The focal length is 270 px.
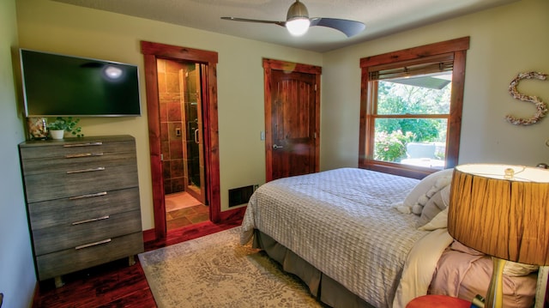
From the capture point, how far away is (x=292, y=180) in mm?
2805

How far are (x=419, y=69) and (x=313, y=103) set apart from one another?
5.37ft

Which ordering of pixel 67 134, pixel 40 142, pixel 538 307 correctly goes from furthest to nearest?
pixel 67 134
pixel 40 142
pixel 538 307

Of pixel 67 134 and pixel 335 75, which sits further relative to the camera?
pixel 335 75

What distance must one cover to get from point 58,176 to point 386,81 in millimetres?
3803

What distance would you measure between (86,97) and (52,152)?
2.04 feet

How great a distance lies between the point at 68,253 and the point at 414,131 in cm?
390

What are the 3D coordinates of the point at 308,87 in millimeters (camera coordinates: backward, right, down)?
(-4391, 549, -1085)

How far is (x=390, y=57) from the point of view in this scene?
3521 millimetres

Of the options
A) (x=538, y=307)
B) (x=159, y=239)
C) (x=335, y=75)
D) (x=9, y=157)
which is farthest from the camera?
(x=335, y=75)

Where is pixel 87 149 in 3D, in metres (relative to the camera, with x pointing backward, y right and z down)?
(-2.26, -1.57, -0.04)

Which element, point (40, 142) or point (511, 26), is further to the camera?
point (511, 26)

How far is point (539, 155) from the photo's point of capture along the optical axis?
247cm

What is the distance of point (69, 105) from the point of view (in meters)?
2.38

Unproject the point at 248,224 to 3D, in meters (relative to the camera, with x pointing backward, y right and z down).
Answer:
(-2.71, -0.26, 0.71)

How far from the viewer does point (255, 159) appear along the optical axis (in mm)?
3883

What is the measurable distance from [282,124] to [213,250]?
2.10 meters

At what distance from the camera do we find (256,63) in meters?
3.75

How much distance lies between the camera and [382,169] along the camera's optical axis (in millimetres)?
3789

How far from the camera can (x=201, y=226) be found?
351cm

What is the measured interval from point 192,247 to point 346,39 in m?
3.27

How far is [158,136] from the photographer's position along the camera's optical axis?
301 cm

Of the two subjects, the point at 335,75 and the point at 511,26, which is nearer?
the point at 511,26
